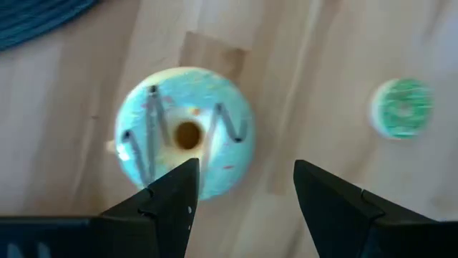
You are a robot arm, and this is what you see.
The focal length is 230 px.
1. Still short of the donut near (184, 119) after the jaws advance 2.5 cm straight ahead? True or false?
True.
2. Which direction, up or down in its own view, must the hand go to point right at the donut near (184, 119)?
Up, toward the donut near (184, 119).
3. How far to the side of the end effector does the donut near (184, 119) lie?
My estimate is 3.7 cm left.
